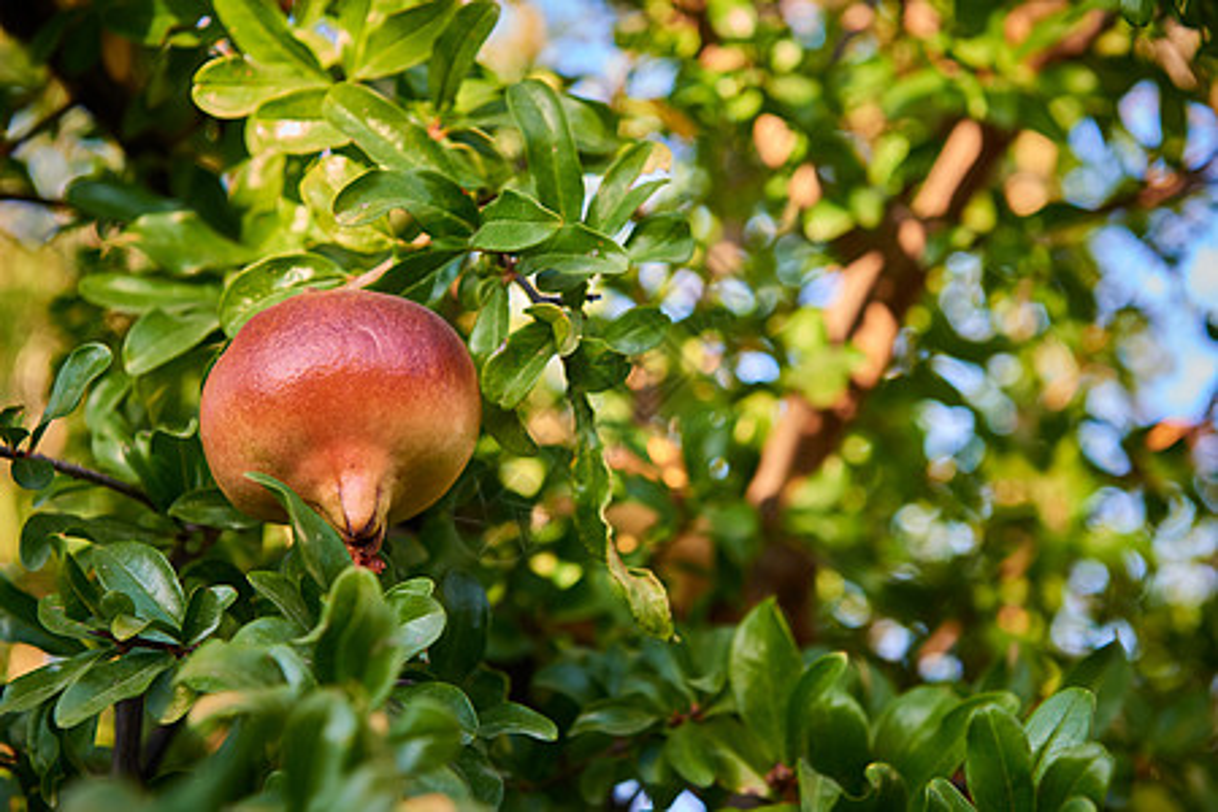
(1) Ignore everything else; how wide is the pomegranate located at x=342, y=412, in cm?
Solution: 7.4 centimetres
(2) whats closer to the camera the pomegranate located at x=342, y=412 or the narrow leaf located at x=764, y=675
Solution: the pomegranate
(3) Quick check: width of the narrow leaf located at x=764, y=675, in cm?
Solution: 2.4 centimetres
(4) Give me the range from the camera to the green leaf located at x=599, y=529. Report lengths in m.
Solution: 0.505 metres
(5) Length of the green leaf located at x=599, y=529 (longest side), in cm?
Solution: 8.4 centimetres
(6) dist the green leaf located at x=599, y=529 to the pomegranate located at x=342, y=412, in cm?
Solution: 9.0 centimetres
